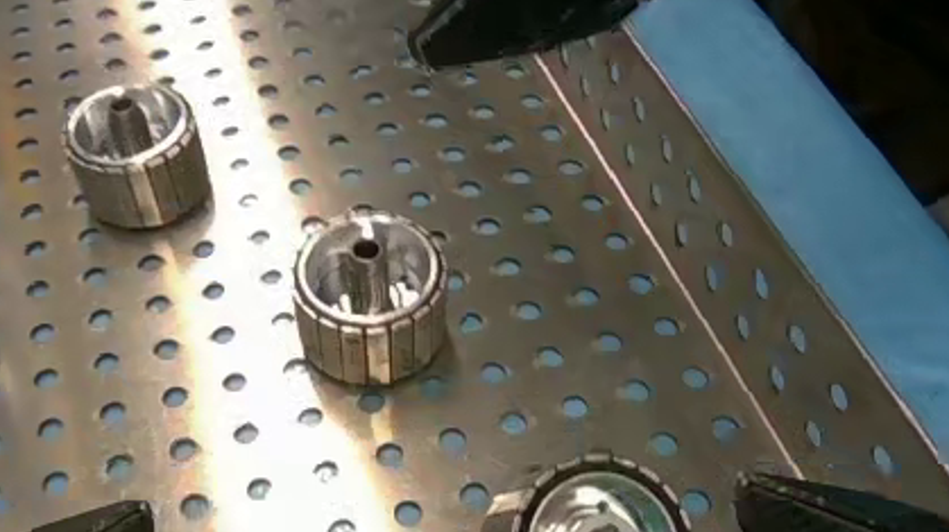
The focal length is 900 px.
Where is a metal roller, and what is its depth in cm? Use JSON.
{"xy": [370, 277], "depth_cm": 19.6}
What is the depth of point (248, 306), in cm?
22.6
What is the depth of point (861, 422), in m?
0.17
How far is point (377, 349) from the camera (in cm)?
20.0
